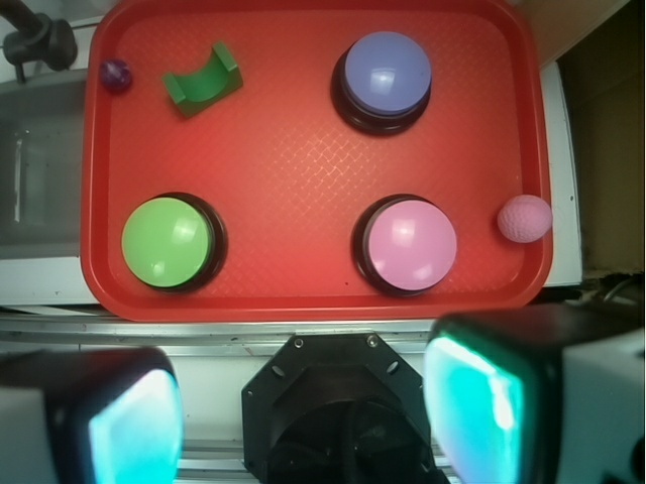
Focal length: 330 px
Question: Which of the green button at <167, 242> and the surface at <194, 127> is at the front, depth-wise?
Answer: green button at <167, 242>

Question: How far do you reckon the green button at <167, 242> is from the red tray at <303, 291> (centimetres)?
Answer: 11.8

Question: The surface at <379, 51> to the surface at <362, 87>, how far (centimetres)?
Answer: 3.2

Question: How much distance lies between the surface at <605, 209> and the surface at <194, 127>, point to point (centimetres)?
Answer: 38.0

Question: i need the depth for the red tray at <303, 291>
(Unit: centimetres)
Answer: 28.9

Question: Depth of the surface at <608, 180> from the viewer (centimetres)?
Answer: 27.8

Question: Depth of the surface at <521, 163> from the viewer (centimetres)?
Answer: 29.5

